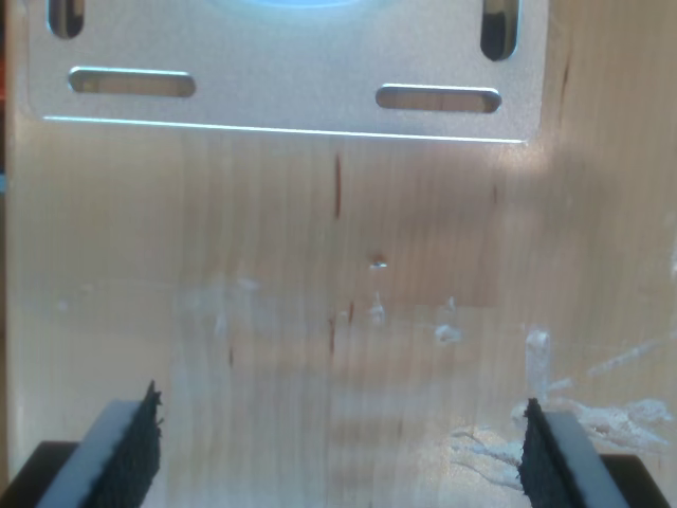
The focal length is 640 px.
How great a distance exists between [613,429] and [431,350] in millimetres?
54

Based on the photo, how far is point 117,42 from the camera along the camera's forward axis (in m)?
0.16

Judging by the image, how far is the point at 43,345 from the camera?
0.17m

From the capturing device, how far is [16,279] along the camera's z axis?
0.17 meters

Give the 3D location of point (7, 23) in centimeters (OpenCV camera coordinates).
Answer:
(-8.5, -5.7, 16.2)

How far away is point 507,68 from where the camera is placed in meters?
0.16

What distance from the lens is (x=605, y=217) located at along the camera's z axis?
168 mm

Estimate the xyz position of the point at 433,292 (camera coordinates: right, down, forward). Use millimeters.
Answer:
(23, 11, 170)

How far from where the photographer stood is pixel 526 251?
0.555 feet

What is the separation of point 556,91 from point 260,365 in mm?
105

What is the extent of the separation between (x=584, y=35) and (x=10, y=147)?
5.83 inches

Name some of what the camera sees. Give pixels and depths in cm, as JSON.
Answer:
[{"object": "slotted metal plate", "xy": [287, 101], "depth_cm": 16.0}]

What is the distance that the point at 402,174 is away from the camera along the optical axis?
0.17 m

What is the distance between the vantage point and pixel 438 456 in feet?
0.58

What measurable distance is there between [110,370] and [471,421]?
9.8 cm
